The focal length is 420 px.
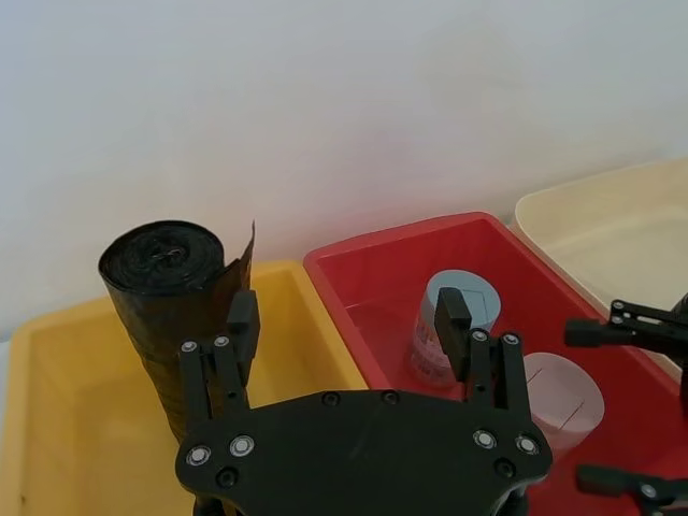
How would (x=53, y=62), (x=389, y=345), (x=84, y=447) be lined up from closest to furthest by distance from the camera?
(x=53, y=62) < (x=84, y=447) < (x=389, y=345)

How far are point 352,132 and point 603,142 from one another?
319mm

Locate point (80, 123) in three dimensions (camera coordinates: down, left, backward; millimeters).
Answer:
(-76, 146, -232)

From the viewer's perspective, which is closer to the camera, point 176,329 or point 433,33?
point 176,329

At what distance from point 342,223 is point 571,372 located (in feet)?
0.69

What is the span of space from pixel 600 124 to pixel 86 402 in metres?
0.54

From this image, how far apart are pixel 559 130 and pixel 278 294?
1.068ft

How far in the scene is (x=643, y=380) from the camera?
286mm

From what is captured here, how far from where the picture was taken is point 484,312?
0.28 m

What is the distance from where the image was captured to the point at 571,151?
452mm

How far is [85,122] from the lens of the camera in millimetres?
233

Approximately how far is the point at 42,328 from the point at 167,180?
0.12 meters

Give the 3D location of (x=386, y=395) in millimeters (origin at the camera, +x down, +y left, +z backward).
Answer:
(36, -11, -112)

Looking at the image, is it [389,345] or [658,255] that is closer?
[389,345]

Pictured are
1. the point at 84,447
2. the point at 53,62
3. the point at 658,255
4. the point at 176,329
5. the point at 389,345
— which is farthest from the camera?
the point at 658,255

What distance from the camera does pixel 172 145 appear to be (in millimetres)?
264

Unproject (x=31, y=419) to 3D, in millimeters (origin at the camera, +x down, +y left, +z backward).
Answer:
(86, 167, -224)

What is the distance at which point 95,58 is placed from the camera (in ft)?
0.71

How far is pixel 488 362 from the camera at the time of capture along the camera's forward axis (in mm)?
133

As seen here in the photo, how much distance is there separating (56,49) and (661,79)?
535 millimetres

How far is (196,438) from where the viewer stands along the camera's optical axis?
0.10 m

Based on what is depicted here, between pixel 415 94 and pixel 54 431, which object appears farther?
pixel 415 94

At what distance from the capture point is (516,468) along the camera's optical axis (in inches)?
3.63
